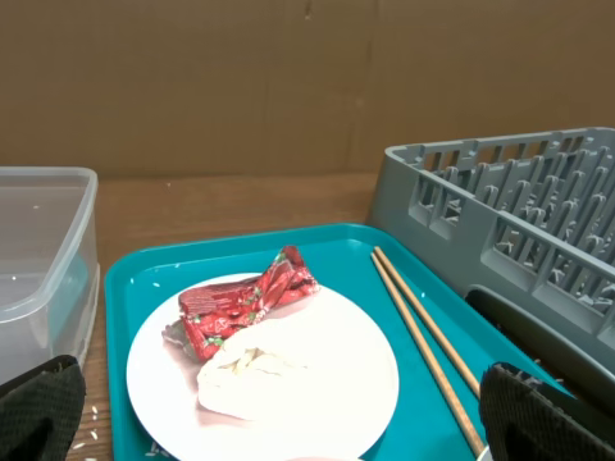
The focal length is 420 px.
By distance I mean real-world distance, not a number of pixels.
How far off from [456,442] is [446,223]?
206 mm

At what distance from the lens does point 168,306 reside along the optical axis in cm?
32.5

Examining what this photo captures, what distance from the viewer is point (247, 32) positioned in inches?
20.95

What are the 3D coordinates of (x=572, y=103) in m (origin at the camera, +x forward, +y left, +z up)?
(0.760, -0.469, 0.226)

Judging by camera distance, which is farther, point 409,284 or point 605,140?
point 605,140

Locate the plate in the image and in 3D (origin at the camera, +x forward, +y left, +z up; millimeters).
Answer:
(320, 377), at (302, -9, -106)

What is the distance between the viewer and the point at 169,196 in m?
0.544

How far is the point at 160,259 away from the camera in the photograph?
400mm

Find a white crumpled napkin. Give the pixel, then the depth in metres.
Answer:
[251, 372], 0.265 metres

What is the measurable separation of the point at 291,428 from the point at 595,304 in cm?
23.8

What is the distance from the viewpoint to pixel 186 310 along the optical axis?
28.5 cm

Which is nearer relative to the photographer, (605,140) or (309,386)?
(309,386)

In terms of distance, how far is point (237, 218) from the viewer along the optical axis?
51.2 cm

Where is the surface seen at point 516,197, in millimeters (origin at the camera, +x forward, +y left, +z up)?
(588, -288, 45)

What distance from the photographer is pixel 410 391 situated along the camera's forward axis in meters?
0.305

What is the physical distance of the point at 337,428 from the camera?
264 millimetres

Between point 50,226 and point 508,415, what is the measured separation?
1.215ft

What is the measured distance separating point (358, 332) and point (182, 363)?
0.136 meters

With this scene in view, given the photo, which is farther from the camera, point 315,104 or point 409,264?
point 315,104
